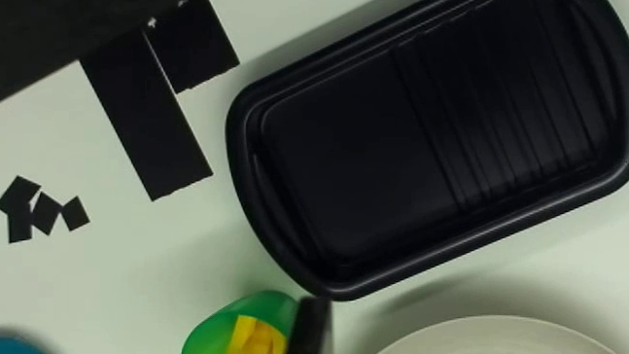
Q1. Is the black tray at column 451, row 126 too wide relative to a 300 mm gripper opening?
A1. nope

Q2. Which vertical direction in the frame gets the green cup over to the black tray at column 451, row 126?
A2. up

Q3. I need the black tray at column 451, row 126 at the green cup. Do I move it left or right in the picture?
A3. left

